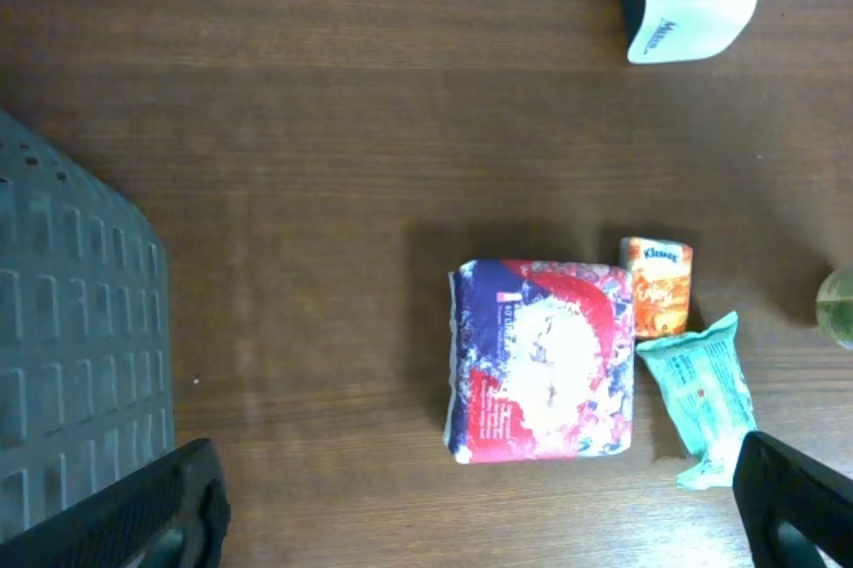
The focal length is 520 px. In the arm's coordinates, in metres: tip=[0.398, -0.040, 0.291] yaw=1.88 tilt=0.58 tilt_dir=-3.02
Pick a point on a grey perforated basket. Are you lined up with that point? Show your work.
Grey perforated basket: at (71, 376)
Where the gripper would land: (432, 368)
Offset right in the image ≈ -0.170 m
Offset up in the image ≈ 0.002 m
Image right, in the arm's axes = (cos(yaw), sin(yaw)) = (cos(1.88), sin(1.88)) = (-0.304, 0.953)
Image up, in the arm's axes = (-sin(yaw), cos(yaw)) = (-0.953, -0.304)
Move = offset right * image right + offset up * image up = -0.170 * (-0.304, 0.953) + 0.002 * (-0.953, -0.304) = (0.050, -0.163) m
Target = tip + move = (0.398, -0.040) + (0.050, -0.163) = (0.448, -0.203) m
Distance to move = sqrt(0.050^2 + (-0.163)^2) = 0.170 m
Lined up (within 0.02 m)? 0.170 >= 0.02, so no
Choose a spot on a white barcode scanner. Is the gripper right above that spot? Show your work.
White barcode scanner: at (685, 24)
Where the gripper would land: (432, 368)
Offset right in the image ≈ 0.182 m
Offset up in the image ≈ 0.260 m
Image right, in the arm's axes = (cos(yaw), sin(yaw)) = (cos(1.88), sin(1.88)) = (-0.304, 0.953)
Image up, in the arm's axes = (-sin(yaw), cos(yaw)) = (-0.953, -0.304)
Move = offset right * image right + offset up * image up = 0.182 * (-0.304, 0.953) + 0.260 * (-0.953, -0.304) = (-0.303, 0.094) m
Target = tip + move = (0.398, -0.040) + (-0.303, 0.094) = (0.095, 0.054) m
Distance to move = sqrt((-0.303)^2 + 0.094^2) = 0.317 m
Lined up (within 0.02 m)? 0.317 >= 0.02, so no
